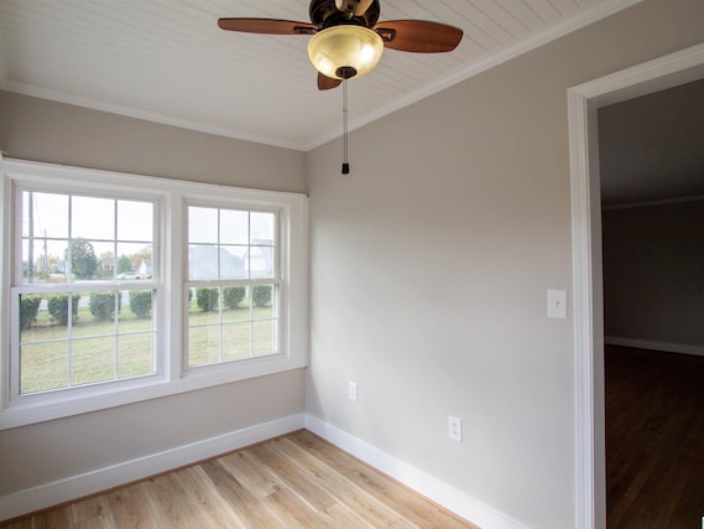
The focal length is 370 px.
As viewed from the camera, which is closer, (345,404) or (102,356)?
(102,356)

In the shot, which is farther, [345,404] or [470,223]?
[345,404]

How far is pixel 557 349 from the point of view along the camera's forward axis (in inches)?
69.0

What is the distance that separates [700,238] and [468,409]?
20.9 feet

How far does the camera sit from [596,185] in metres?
1.72

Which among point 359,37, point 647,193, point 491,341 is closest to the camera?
point 359,37

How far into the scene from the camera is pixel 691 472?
8.37 ft

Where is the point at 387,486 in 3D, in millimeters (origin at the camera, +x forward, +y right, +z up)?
(2396, 228, -1435)

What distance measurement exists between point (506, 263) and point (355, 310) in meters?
1.21

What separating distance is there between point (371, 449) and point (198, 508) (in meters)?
1.17

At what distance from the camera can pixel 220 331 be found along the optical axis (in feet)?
9.51

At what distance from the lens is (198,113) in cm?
252

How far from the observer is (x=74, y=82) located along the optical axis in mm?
2041

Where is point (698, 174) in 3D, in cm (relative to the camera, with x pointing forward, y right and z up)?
(459, 415, 108)

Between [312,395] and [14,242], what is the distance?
2359 mm

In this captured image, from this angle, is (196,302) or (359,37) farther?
(196,302)

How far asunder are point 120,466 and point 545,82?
3.31 meters

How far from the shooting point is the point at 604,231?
716 cm

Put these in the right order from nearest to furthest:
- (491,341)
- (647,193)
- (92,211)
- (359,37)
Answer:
(359,37)
(491,341)
(92,211)
(647,193)

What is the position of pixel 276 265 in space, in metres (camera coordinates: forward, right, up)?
(3.22, -0.67, -0.01)

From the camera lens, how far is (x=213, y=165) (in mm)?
2783

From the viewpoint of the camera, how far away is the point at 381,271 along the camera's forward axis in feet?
8.50

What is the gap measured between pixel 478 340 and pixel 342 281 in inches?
46.9
